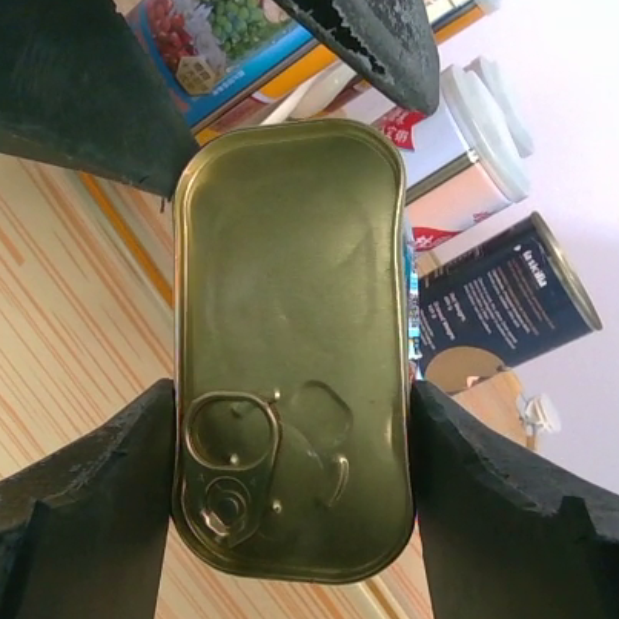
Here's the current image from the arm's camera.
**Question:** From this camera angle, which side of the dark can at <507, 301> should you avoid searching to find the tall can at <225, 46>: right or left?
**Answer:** right

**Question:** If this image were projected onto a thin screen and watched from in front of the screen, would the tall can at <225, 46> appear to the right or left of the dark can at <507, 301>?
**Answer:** left

